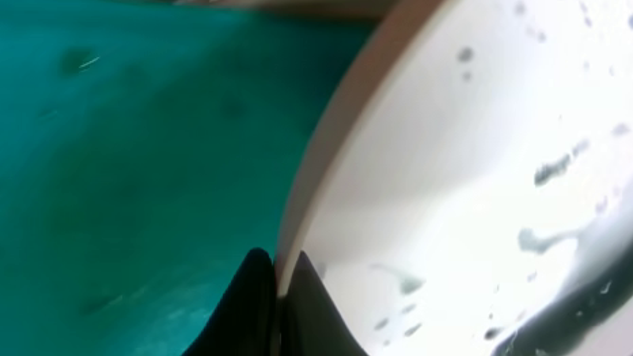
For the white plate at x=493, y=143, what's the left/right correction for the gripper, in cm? Right: 5.0 centimeters
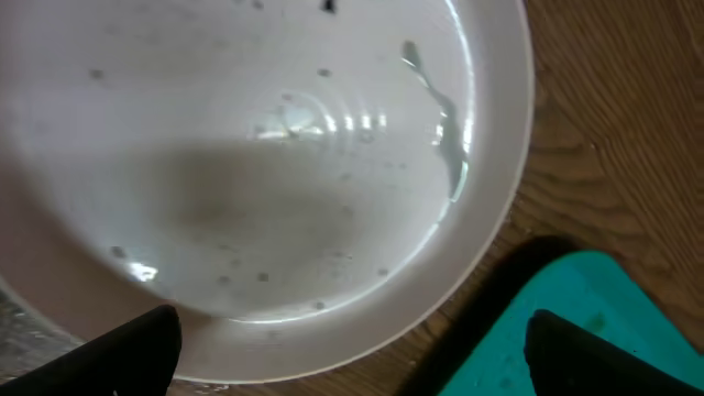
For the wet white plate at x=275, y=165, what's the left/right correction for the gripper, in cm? Left: 3.1 centimeters
